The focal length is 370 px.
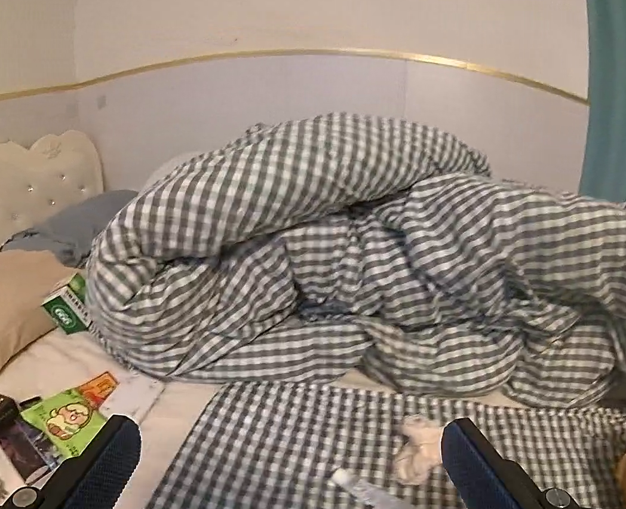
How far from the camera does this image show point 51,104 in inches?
46.02

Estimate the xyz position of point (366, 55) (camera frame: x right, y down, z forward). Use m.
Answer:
(0.191, -0.700, 1.143)

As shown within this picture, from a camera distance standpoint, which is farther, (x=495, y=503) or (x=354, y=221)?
(x=354, y=221)

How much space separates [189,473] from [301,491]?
5.41 inches

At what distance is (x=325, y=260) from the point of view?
53.0 centimetres

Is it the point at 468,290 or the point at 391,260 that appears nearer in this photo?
the point at 468,290

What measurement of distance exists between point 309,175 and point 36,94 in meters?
1.378

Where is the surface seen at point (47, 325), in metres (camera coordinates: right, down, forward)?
(-0.550, 0.127, 0.611)

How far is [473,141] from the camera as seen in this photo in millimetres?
1197

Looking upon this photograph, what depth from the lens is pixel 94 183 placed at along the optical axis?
135.5 centimetres

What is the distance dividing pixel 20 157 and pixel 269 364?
3.867 ft

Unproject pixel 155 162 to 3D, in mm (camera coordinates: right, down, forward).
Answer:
(-645, -405, 1412)

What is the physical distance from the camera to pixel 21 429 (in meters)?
0.365

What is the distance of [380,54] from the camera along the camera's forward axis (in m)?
1.133

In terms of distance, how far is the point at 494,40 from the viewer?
1028 mm

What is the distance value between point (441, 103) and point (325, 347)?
1.029m

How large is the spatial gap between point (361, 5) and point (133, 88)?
93.4cm

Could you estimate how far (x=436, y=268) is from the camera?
0.468m

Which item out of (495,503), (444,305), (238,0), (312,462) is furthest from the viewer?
(238,0)

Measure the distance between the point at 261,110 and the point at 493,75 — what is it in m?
0.842

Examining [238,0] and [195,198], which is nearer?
[195,198]

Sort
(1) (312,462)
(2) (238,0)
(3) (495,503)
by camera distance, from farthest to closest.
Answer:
1. (2) (238,0)
2. (1) (312,462)
3. (3) (495,503)

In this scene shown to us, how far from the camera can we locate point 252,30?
1157mm
